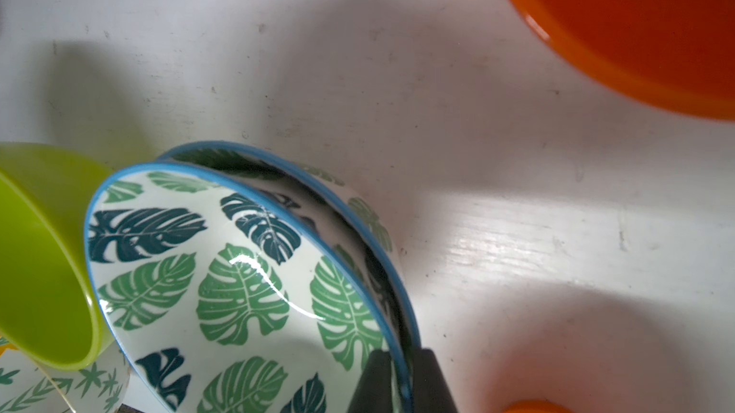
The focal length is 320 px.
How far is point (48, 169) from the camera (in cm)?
13.9
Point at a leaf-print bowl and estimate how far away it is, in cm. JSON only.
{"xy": [53, 407], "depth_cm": 23.9}
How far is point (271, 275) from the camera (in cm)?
15.1
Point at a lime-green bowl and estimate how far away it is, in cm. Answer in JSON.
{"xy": [18, 191], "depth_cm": 12.7}
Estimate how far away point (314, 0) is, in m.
0.125
